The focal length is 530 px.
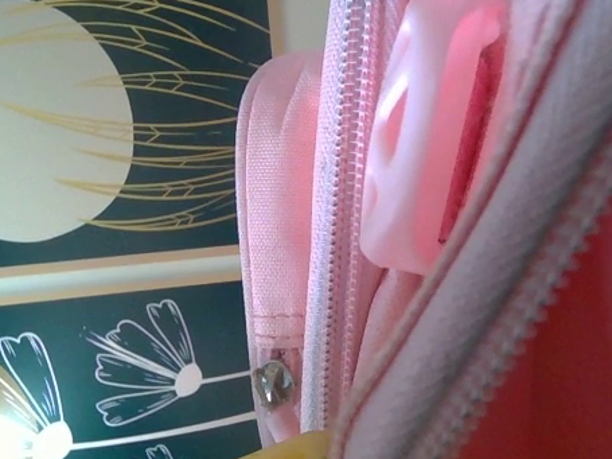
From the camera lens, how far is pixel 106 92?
60.0cm

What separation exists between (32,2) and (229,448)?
547mm

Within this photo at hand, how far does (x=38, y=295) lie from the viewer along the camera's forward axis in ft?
1.971

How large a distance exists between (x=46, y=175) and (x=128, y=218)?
0.318ft

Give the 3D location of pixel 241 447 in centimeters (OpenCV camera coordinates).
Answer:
(-7.9, 26.9, 64.5)

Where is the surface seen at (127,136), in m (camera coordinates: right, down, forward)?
(-0.198, -0.103, 0.606)

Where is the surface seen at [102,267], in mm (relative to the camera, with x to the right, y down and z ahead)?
(-229, 43, 611)

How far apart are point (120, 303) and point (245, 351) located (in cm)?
15.5

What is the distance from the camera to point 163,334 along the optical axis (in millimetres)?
624

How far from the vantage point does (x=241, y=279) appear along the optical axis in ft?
2.066

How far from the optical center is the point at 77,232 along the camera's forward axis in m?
0.605

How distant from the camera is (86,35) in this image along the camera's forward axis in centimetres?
59.3

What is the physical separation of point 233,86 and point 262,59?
46 mm

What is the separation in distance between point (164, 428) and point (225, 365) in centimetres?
10.4

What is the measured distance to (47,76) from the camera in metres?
0.591

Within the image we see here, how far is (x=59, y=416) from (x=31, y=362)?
0.070m

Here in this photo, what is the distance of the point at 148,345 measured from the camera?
622 millimetres

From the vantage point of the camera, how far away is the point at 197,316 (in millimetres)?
628
